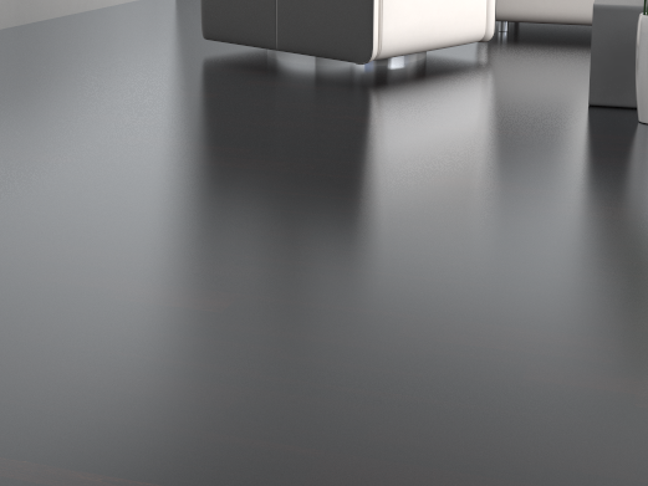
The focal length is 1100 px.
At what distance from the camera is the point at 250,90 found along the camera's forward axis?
11.5 feet

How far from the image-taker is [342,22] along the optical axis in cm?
372

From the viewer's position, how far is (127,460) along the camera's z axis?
136 centimetres

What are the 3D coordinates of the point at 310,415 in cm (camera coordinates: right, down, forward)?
(-2, 22, 146)

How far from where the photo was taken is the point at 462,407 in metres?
1.48

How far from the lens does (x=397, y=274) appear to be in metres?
1.94

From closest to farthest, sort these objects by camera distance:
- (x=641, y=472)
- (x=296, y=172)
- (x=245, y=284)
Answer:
(x=641, y=472) → (x=245, y=284) → (x=296, y=172)

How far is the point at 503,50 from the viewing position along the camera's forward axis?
4.36m

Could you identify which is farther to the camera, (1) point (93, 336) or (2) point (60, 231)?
(2) point (60, 231)

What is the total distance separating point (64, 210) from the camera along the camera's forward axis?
228cm

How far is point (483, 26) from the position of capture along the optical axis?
413cm

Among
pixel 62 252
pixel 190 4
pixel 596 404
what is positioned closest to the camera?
pixel 596 404

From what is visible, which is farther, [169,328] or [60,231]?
[60,231]

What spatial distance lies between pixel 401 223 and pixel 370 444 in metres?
0.87

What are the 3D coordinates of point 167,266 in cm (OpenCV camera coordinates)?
(-27, 4, 197)

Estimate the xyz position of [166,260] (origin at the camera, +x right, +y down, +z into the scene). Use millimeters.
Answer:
(-280, 28, 2001)

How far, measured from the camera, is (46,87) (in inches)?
139

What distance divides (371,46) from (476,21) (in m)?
0.62

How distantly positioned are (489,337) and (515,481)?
1.31 ft

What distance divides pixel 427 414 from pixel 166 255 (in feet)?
2.41

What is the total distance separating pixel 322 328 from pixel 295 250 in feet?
1.18

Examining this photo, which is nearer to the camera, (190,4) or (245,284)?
(245,284)

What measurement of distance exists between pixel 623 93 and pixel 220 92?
1.26m
